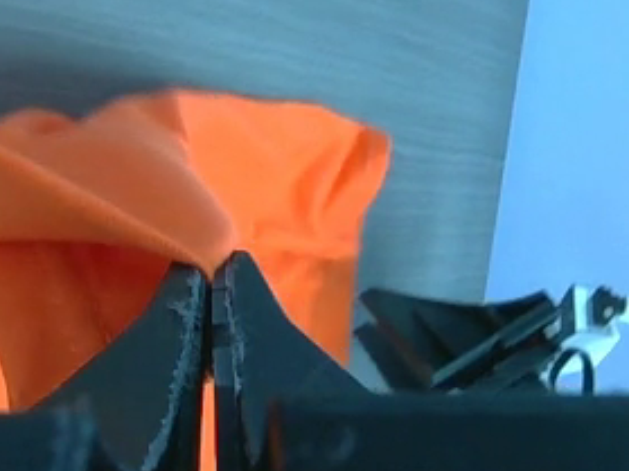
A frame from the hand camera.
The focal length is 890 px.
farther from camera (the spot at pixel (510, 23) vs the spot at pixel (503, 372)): The spot at pixel (510, 23)
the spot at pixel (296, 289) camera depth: 61 centimeters
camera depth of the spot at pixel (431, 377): 59 centimeters
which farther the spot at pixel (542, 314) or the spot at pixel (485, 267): The spot at pixel (485, 267)
